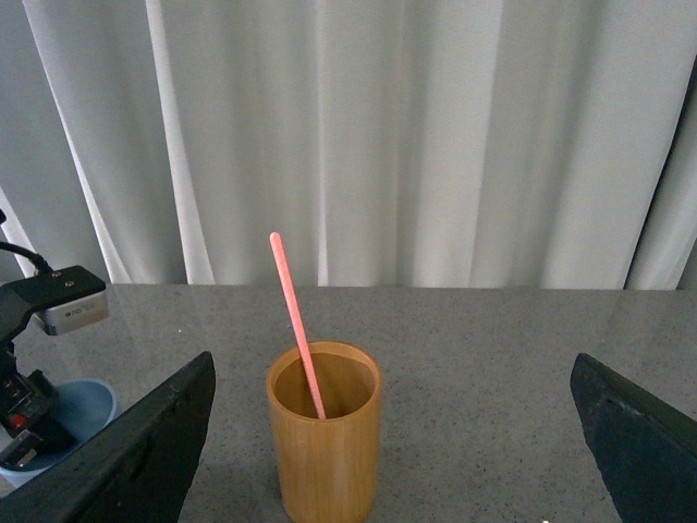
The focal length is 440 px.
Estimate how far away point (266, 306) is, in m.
0.612
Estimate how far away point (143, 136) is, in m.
0.583
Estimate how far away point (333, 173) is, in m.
0.562
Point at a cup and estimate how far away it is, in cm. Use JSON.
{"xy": [325, 457], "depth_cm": 29.0}
